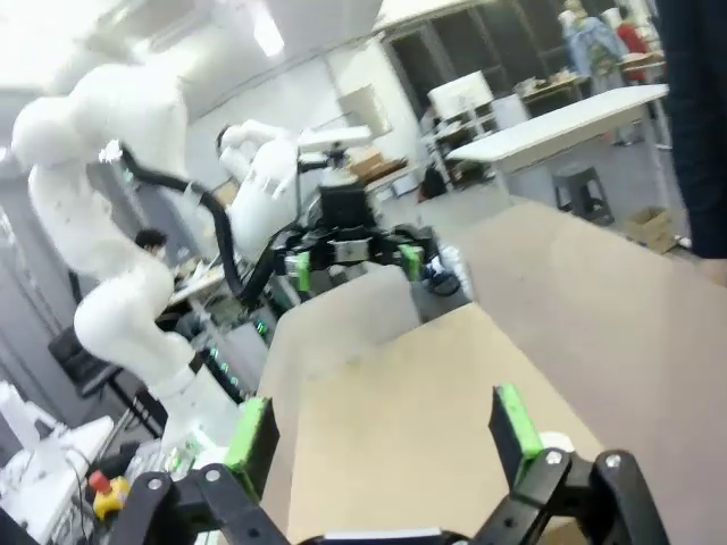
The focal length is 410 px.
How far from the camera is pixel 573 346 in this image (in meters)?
0.38

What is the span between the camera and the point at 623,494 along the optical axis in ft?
0.25

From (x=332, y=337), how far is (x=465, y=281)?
23.1 centimetres

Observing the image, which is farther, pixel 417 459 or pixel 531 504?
pixel 417 459

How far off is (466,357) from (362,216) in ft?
0.63

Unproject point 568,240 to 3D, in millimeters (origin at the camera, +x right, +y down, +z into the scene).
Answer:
(321, -65, 585)

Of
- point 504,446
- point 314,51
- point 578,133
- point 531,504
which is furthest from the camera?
point 314,51

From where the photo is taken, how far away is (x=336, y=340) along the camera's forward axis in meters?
0.64

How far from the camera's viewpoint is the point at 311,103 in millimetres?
5472

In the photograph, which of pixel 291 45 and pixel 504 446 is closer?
pixel 504 446

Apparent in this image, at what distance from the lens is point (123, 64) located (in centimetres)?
252.5

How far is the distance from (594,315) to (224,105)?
19.968 feet

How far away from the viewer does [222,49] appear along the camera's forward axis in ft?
11.22

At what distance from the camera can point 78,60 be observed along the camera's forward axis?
2.01 metres

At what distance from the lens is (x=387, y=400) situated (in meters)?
0.31

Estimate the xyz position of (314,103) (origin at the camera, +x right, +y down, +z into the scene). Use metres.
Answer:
(-0.701, -2.546, 5.473)

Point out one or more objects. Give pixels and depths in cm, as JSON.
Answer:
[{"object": "lid", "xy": [557, 442], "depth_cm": 10.3}]

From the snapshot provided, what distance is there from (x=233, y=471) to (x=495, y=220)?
0.78 m
